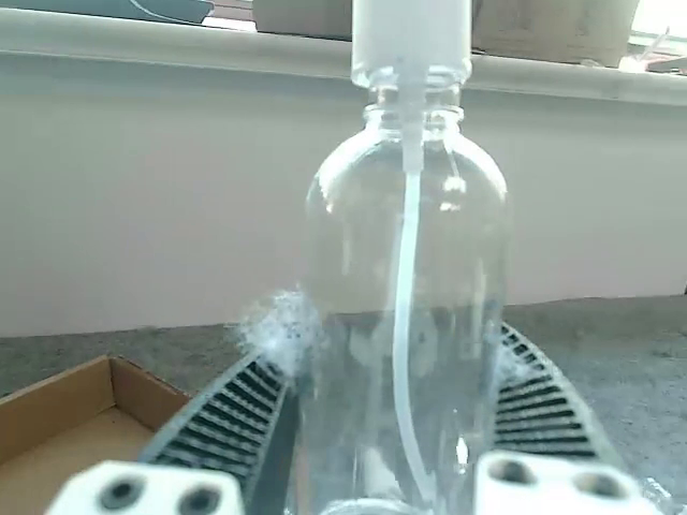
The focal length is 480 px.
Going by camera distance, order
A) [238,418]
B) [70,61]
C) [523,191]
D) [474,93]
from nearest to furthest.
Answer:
[238,418] → [70,61] → [474,93] → [523,191]

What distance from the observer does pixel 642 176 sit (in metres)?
0.540

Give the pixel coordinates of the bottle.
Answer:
[403, 291]

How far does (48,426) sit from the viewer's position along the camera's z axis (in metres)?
0.321

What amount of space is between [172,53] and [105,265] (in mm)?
201

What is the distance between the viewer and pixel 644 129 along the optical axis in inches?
20.37

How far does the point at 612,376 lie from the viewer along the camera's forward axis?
0.446 metres

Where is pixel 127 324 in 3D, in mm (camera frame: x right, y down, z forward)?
(-209, 67, 470)

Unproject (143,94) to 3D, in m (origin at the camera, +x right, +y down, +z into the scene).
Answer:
(-0.168, -0.135, 0.409)

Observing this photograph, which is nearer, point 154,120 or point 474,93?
point 154,120

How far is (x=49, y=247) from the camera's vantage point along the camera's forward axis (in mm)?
432

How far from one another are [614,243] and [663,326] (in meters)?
0.108

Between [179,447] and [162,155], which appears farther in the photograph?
[162,155]

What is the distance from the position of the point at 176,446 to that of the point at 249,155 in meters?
0.381

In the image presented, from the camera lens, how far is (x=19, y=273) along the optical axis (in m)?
0.434

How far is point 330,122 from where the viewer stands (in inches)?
17.66

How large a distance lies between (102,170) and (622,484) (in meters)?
0.443

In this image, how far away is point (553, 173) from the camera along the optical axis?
0.514m
